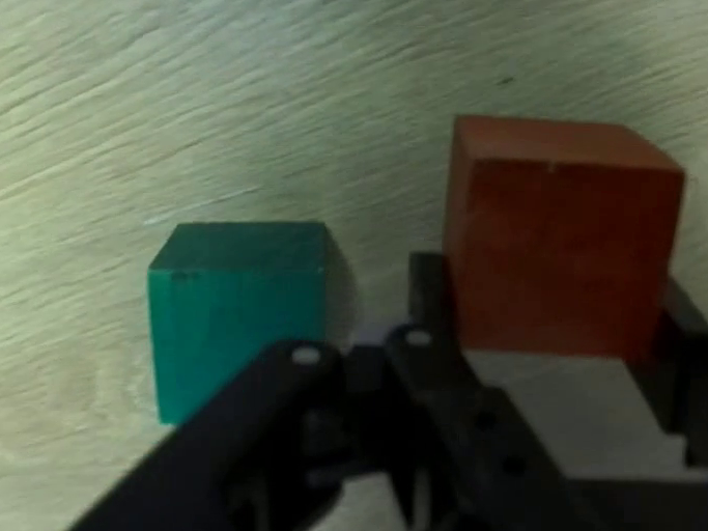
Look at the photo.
How far away from the viewer does the spot at [290, 256] sit? -> 9.0 inches.
The spot at [189, 357] — depth? -> 8.7 inches.
How far back from the lens is the spot at [241, 315]? -> 8.6 inches.
Depth to the spot at [259, 32], please. -> 9.6 inches.
does the spot at [376, 333] sit further than 5 inches away from the lens
Answer yes or no. -> Yes.
How far does the spot at [10, 24] lie from the point of view of this shot? -> 9.5 inches.
